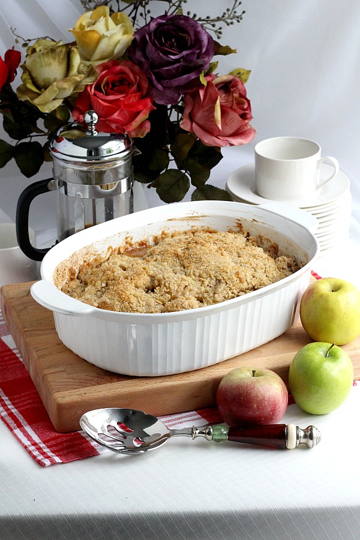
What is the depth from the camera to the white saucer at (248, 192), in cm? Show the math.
Opposite edges: (226, 186), (350, 185)
True size across the line of sight ~ 16.5 cm
Apparent size = sqrt((350 - 226)**2 + (186 - 185)**2) = 124 px
Focal length ~ 1360 px
Depth = focal length * true size / apparent size = 1360 * 16.5 / 124 = 181.0 cm
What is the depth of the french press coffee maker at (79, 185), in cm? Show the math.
Opposite edges: (17, 245), (136, 150)
True size across the line of sight ~ 18.3 cm
Apparent size = sqrt((136 - 17)**2 + (245 - 150)**2) = 152 px
Depth = focal length * true size / apparent size = 1360 * 18.3 / 152 = 163.7 cm
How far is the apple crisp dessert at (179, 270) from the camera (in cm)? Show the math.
Opposite edges: (68, 296), (296, 258)
True size across the line of sight ~ 26.5 cm
Apparent size = sqrt((296 - 68)**2 + (296 - 258)**2) = 231 px
Depth = focal length * true size / apparent size = 1360 * 26.5 / 231 = 156.0 cm
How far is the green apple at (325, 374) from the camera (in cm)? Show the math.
Opposite edges: (320, 342), (320, 415)
True size across the line of sight ~ 7.9 cm
Apparent size = 415 - 342 = 73 px
Depth = focal length * true size / apparent size = 1360 * 7.9 / 73 = 147.2 cm
